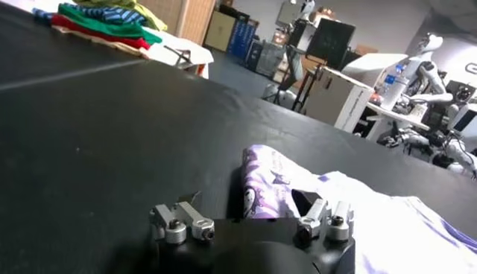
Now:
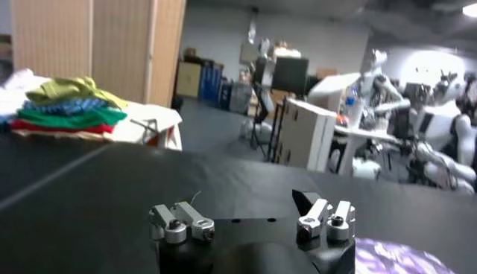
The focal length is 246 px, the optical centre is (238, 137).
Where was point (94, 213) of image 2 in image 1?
[129, 108]
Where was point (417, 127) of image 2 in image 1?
[454, 123]
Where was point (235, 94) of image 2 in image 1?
[264, 56]
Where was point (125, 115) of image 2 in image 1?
[160, 39]
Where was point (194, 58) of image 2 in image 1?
[230, 9]
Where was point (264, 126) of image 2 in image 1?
[288, 93]
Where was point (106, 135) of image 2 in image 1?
[142, 51]
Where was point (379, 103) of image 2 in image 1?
[417, 92]
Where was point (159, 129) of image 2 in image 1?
[192, 62]
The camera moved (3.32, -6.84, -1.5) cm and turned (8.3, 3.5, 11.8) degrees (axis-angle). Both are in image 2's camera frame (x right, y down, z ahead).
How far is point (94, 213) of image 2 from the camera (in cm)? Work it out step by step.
Match in image 1: (129, 108)
Lens distortion: small
With the camera's turn undone = (129, 108) rotated by (-8.3, -3.5, -11.8) degrees = (110, 168)
Parallax in y = 168 - 213 = -45 px
Pixels from centre = 168 - 137 = 31 px
Depth = (focal length * move down - pixels from centre * move ahead) / parallax = (246 * (-6.84) - 31 * (-1.5)) / (-45) = (-1682.64 - (-46.5)) / (-45) = -1636.14 / (-45) = 36.4 cm
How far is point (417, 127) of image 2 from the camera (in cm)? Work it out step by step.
Match in image 1: (454, 123)
Lens distortion: small
With the camera's turn undone = (454, 123) rotated by (-8.3, -3.5, -11.8) degrees = (423, 118)
Parallax in y = 118 - 127 = -9 px, too small to triangulate
Estimated depth ~ 200.1 cm
